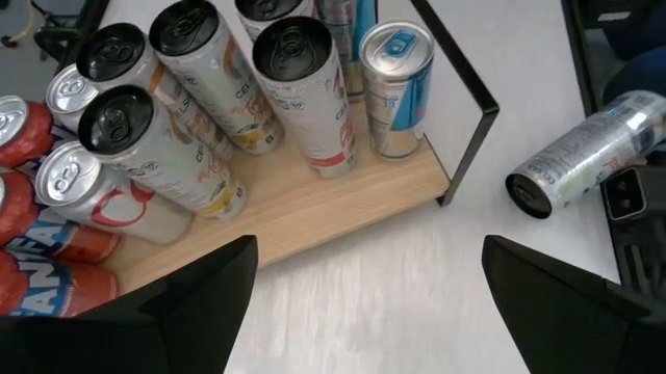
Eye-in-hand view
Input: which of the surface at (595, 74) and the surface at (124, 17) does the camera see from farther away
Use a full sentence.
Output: Measured from the camera, the farther of the surface at (595, 74) and the surface at (124, 17) is the surface at (124, 17).
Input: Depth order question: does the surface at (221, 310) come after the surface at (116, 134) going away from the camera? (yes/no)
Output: No
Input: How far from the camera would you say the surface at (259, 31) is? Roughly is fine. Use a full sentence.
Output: In camera coordinates, the surface at (259, 31) has a depth of 243 mm.
